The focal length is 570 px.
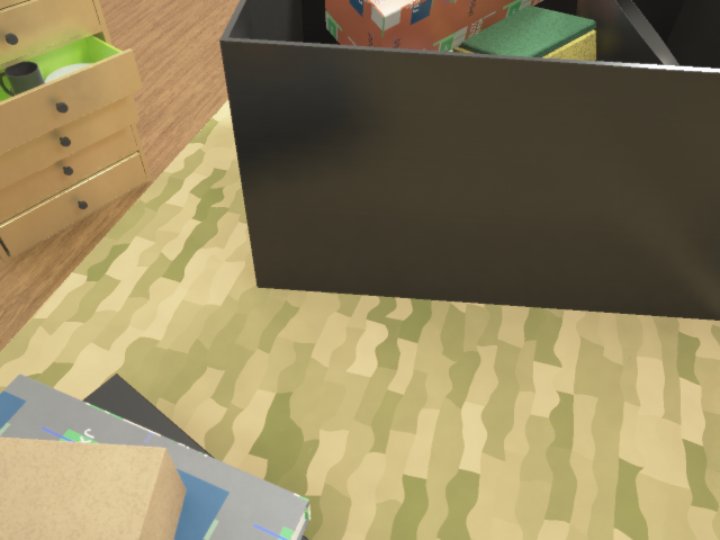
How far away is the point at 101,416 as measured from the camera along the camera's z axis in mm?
311

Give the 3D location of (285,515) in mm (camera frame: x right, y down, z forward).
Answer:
(-37, 121, 279)

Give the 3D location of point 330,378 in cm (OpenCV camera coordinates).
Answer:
(-2.3, 8.3, 43.3)

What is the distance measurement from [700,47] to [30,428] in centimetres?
62.9

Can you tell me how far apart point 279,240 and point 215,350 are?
10.0cm

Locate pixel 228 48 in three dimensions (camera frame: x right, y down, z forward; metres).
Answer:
(-0.077, -0.130, 0.334)

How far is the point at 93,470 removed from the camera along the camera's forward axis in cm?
24.1

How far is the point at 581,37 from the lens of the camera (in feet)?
1.33

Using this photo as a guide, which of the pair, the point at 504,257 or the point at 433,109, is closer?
the point at 433,109

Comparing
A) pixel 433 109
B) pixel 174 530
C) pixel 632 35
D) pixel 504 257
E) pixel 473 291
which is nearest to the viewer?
pixel 174 530

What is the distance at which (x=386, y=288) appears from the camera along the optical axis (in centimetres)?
48.2

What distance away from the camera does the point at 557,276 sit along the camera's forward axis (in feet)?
1.50

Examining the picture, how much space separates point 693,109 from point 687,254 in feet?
0.43

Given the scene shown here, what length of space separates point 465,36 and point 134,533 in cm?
39.6

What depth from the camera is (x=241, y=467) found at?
384 mm

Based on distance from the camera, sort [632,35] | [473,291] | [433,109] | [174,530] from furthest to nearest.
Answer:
[473,291], [632,35], [433,109], [174,530]

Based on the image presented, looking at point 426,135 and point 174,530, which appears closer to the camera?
point 174,530

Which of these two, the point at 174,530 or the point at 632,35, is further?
the point at 632,35

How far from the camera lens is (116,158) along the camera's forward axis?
1.84 m

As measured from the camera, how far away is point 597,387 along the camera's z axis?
436 mm

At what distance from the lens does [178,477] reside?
0.887 feet

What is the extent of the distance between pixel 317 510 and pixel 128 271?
26.9 cm

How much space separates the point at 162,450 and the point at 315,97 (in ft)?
0.73
